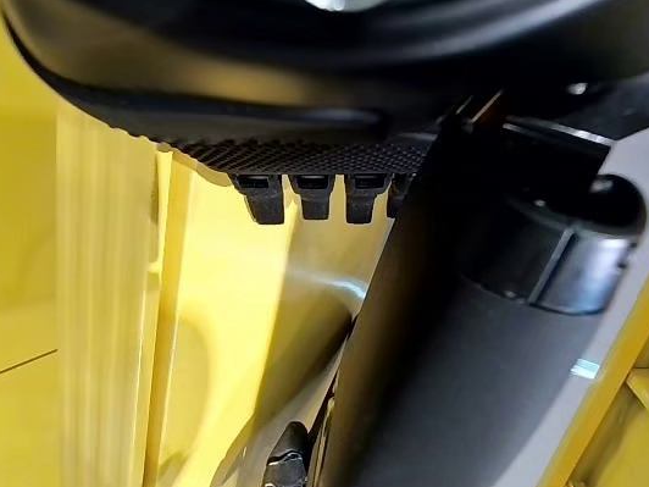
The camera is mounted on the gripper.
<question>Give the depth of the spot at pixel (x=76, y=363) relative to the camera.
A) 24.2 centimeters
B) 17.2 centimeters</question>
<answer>B) 17.2 centimeters</answer>
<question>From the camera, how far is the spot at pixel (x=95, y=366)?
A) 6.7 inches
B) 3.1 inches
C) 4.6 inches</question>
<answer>A) 6.7 inches</answer>
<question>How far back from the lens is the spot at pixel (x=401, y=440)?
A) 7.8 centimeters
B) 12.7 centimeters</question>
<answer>A) 7.8 centimeters</answer>
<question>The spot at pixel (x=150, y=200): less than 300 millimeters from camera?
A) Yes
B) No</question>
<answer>A) Yes</answer>
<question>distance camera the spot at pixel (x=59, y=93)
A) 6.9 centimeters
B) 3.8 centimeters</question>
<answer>A) 6.9 centimeters</answer>
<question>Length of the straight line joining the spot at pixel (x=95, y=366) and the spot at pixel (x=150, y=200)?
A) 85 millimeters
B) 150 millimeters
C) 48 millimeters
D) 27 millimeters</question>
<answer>A) 85 millimeters</answer>
